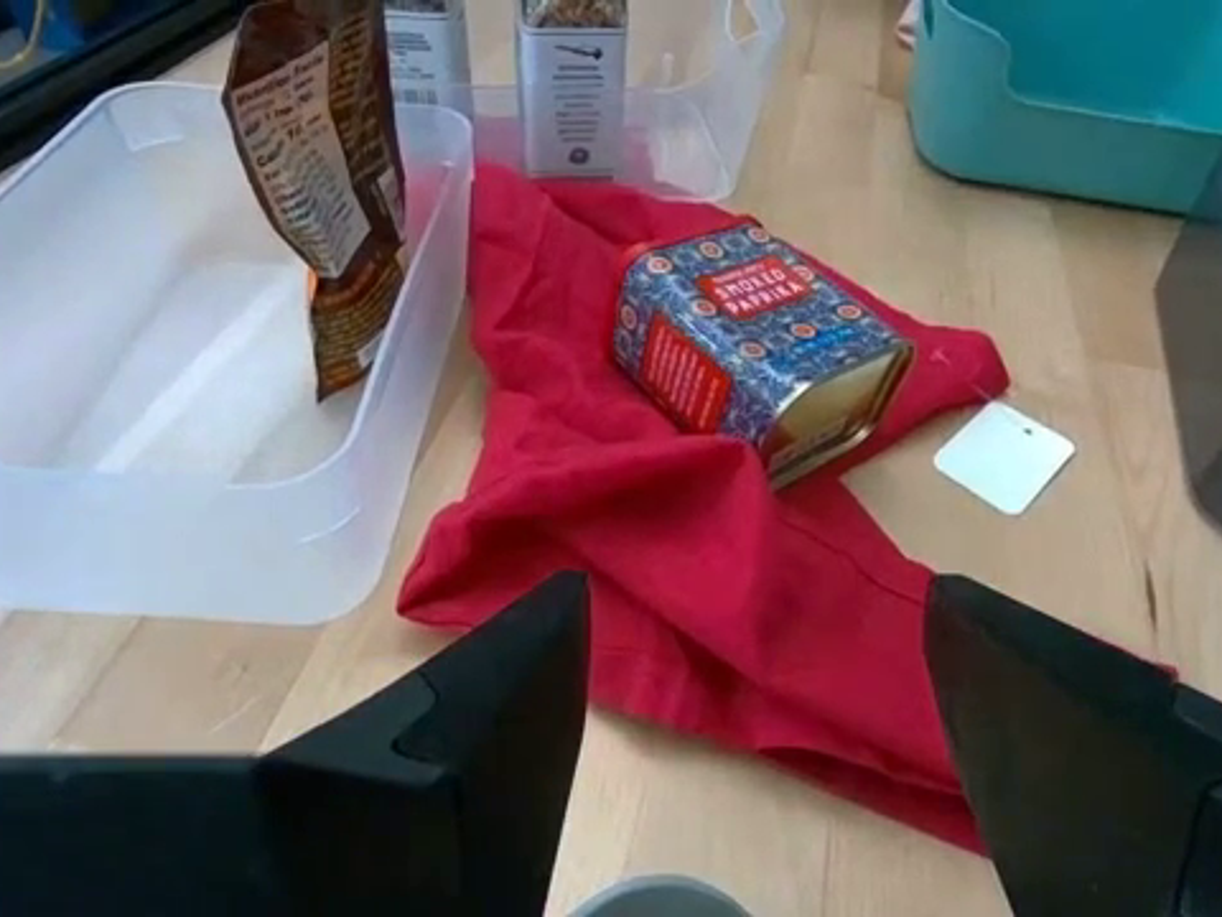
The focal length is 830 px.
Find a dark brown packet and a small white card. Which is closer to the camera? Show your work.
Dark brown packet: at (327, 179), depth ~ 25.2 cm
Small white card: at (1004, 459), depth ~ 29.7 cm
Depths: 25.2 < 29.7
Answer: dark brown packet
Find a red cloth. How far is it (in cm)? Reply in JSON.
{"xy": [681, 546], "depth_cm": 21.4}
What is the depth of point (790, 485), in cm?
27.1
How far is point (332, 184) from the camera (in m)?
0.25
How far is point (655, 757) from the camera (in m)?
0.21
